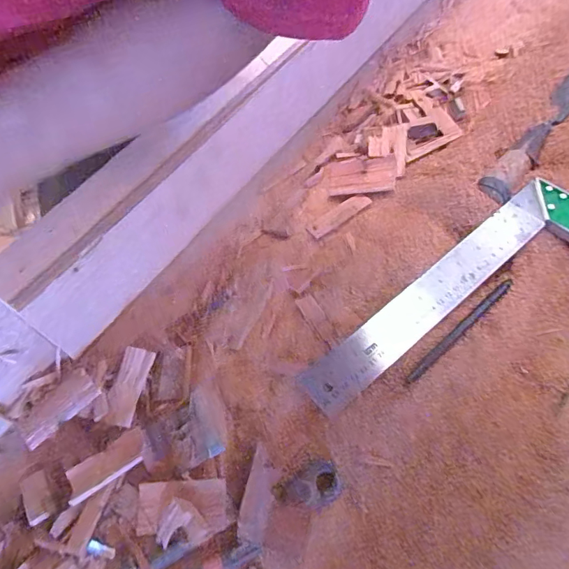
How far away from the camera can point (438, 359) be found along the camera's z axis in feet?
1.195

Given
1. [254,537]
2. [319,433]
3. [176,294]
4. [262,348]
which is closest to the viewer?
[254,537]

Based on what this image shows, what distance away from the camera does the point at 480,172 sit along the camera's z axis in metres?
0.453

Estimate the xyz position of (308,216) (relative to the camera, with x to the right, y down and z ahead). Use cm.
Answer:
(2.5, -7.0, 47.7)

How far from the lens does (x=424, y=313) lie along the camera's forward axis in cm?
38.4

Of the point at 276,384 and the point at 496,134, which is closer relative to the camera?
the point at 276,384

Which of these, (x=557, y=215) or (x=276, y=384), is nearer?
(x=276, y=384)

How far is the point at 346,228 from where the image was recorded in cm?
45.5

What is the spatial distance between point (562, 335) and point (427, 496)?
0.575 feet

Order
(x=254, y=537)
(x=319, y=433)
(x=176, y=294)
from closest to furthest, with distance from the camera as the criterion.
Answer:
(x=254, y=537) → (x=319, y=433) → (x=176, y=294)

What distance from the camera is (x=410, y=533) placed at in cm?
30.8

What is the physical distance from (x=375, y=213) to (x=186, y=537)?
321 millimetres

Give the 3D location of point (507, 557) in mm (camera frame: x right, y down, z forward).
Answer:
(140, 171, 287)

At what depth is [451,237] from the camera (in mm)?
429

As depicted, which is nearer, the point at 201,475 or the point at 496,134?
the point at 201,475

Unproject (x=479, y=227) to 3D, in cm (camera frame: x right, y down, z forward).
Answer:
(18.0, -5.2, 42.6)

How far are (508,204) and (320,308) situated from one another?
20.5cm

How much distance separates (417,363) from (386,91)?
0.371m

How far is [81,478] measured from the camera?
343mm

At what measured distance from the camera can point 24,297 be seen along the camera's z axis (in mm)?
325

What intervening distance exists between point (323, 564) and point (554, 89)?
56.6cm

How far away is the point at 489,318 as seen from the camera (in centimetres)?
38.7

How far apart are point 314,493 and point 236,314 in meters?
0.169
